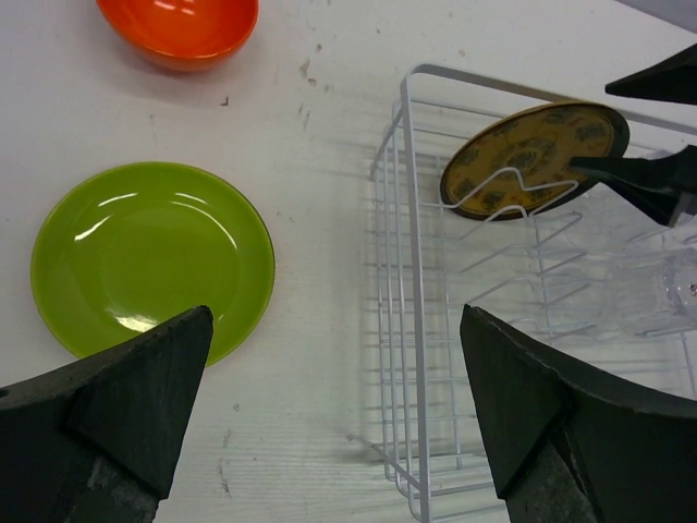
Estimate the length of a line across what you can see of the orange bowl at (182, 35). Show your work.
True span: about 8.7 cm
Edge pixels: (120, 35), (249, 35)
Span in pixels = 249 - 120 = 129 px
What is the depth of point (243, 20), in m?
0.329
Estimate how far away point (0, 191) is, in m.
0.288
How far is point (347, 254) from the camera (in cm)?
36.7
